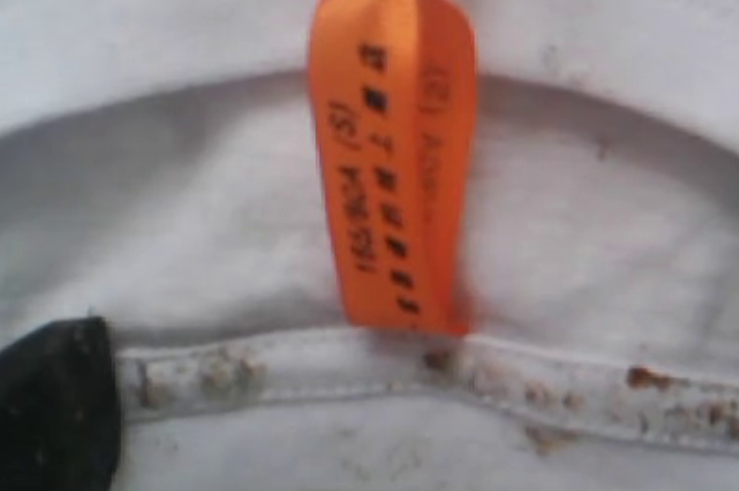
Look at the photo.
What's the depth to the orange tag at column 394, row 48? Measure in mm. Roughly is fine.
=> 87 millimetres
Which way should you move, and how far in each direction, so you point directly at the orange tag? Measure in mm. Roughly is fine.
=> left: 9 millimetres, up: 49 millimetres
